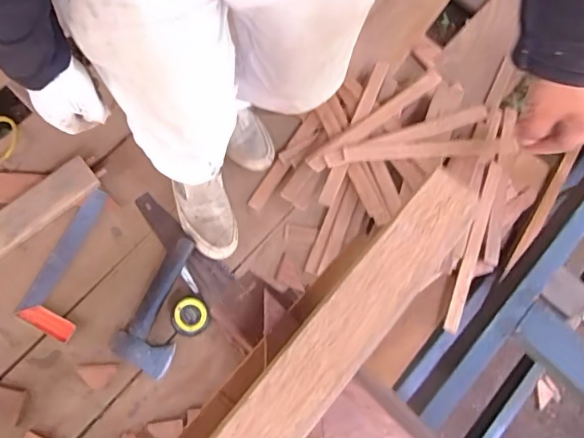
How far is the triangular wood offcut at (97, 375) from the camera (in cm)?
93.0
